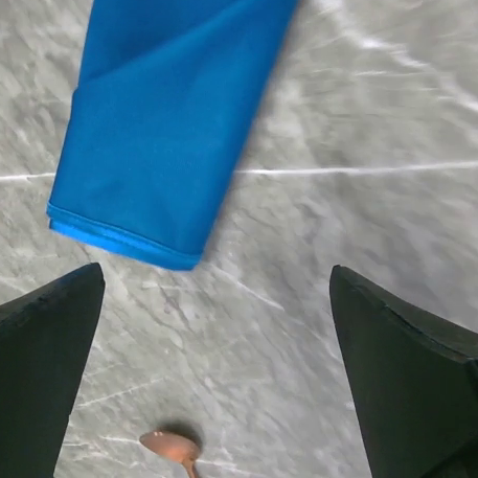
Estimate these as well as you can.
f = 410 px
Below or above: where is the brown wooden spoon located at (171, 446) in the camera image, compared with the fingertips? below
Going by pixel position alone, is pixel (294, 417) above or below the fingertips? below
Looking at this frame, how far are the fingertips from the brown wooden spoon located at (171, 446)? 8.0 in
